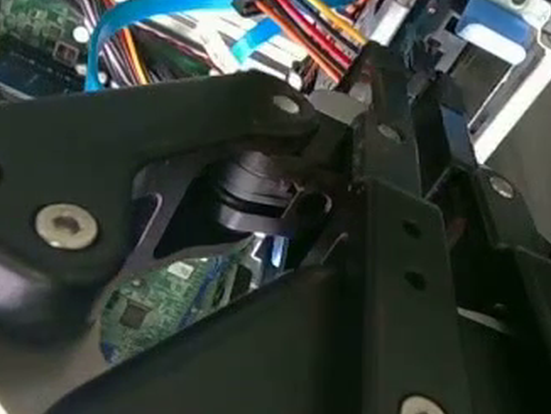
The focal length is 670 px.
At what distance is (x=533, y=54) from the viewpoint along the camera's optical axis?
16.0 centimetres

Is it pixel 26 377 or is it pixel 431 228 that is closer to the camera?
pixel 26 377

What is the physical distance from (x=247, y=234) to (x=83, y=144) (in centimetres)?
3.6

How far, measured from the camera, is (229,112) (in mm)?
103

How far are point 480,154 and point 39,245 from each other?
133 millimetres

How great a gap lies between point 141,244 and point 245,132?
0.022 metres

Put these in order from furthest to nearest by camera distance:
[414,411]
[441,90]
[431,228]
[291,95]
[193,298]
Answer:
[193,298] → [441,90] → [291,95] → [431,228] → [414,411]

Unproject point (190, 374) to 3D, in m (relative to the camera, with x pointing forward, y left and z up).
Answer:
(0.068, 0.008, -0.016)

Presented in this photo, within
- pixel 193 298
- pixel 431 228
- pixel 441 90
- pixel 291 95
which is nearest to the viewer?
pixel 431 228

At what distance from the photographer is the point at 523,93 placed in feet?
0.533

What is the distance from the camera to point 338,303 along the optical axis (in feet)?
0.273

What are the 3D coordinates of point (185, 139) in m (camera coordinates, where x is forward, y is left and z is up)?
(0.094, 0.012, 0.009)

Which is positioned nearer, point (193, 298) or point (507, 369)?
point (507, 369)

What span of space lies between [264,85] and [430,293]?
1.93 inches

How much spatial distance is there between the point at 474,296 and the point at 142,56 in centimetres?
20.5

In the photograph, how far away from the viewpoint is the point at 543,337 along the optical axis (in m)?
0.084

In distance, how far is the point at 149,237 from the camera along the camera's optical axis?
9.7 cm

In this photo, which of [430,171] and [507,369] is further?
[430,171]

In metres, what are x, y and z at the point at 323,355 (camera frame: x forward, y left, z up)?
(0.076, -0.006, -0.016)

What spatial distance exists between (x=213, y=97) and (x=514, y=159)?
8.76 inches

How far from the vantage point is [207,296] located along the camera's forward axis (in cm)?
38.8

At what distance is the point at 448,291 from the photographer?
0.268 feet

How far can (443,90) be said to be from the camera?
14.8 cm
